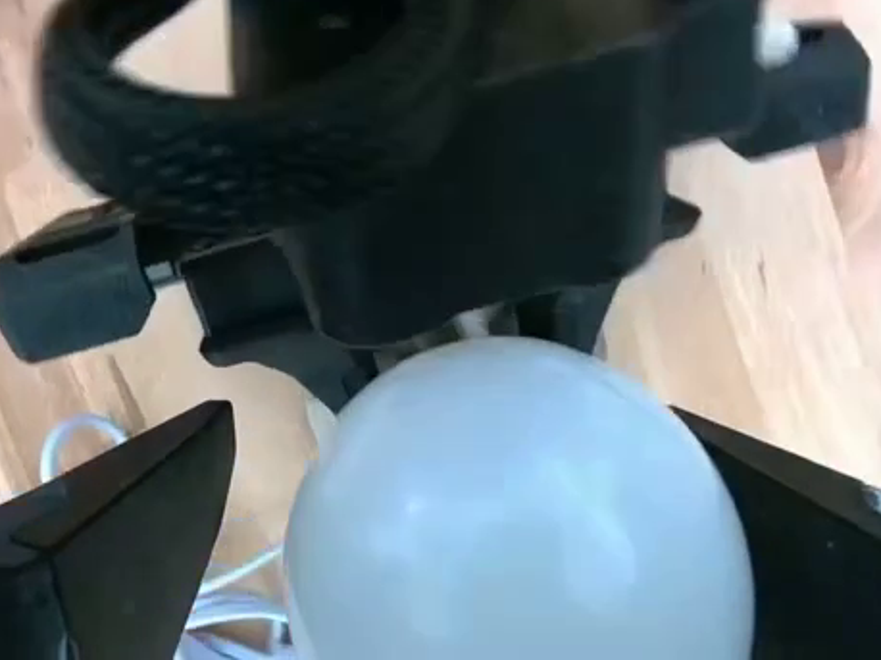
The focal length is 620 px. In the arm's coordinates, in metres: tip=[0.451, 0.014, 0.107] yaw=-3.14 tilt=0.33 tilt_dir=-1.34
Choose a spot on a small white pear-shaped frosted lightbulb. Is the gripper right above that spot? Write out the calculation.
Small white pear-shaped frosted lightbulb: pixel (516, 532)
Spot straight below the gripper: (445, 423)
Error right in the picture ≈ 0.008 m
Error up in the picture ≈ -0.006 m
Picture right, in the arm's axes = (cos(yaw), sin(yaw)) = (cos(-3.14), sin(-3.14)) = (-1.000, -0.002)
Picture up, in the arm's axes = (-sin(yaw), cos(yaw)) = (0.002, -1.000)
Move = error right * picture right + error up * picture up = 0.008 * (-1.000, -0.002) + (-0.006) * (0.002, -1.000) = (-0.008, 0.006) m
New position = tip + move = (0.451, 0.014) + (-0.008, 0.006) = (0.443, 0.020) m
Length of the move = sqrt((-0.008)^2 + 0.006^2) = 0.010 m
Lined up (within 0.02 m)? 0.010 < 0.02, so yes
